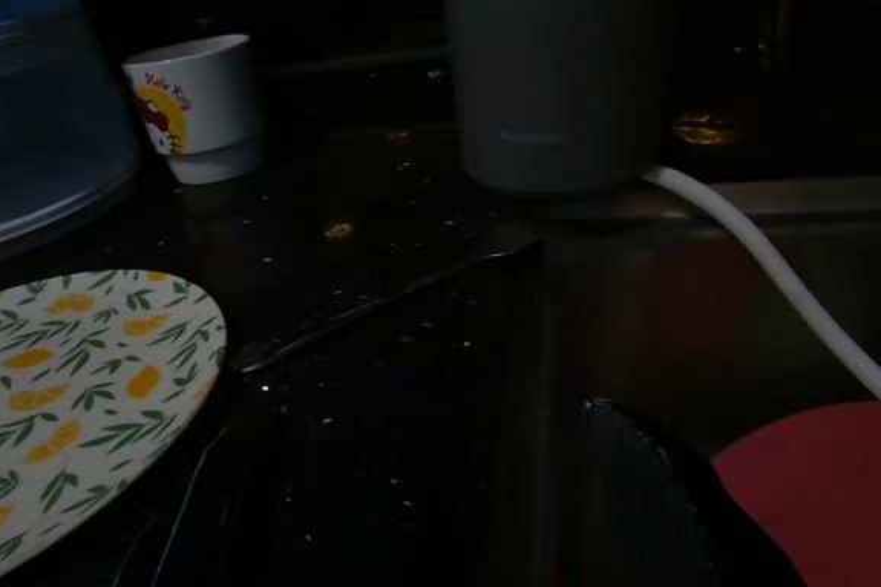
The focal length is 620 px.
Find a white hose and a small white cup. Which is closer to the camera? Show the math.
White hose: at (668, 180), depth ≈ 33.3 cm
Small white cup: at (195, 88), depth ≈ 39.7 cm
Comparison: 33.3 < 39.7
Closer: white hose
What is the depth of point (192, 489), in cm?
7.9
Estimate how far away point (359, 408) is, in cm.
21.5
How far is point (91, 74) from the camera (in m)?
0.416
